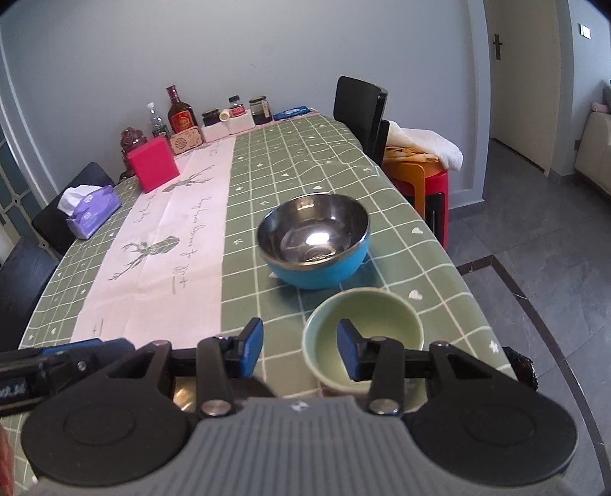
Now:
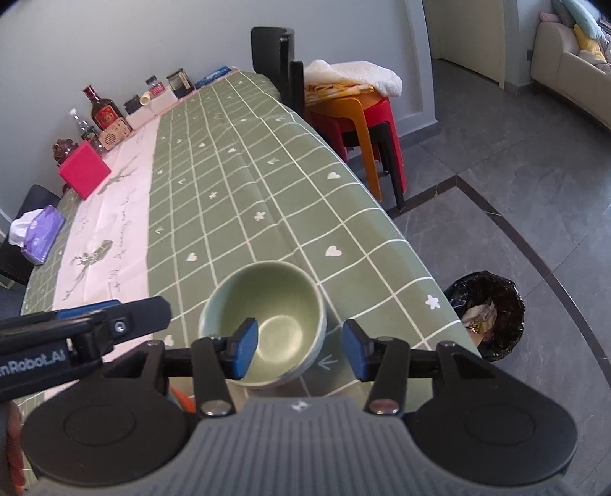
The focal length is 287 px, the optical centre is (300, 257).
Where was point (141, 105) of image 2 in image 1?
[220, 120]
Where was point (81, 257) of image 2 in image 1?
[138, 245]
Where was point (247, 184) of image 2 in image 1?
hidden
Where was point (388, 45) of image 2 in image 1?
[453, 119]
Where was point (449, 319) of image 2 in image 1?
[504, 362]
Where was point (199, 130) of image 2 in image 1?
[282, 160]
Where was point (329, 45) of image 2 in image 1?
[402, 109]
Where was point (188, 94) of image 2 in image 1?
[266, 123]
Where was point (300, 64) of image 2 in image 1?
[386, 123]
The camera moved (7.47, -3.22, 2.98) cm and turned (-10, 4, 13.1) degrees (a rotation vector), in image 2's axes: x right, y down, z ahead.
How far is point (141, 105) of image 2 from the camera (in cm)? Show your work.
Same point in image 1: (220, 120)
Lens distortion: too large to triangulate
Depth ≈ 76.8 cm
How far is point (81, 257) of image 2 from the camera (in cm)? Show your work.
Same point in image 1: (138, 245)
Lens distortion: too large to triangulate
Depth ≈ 45.5 cm
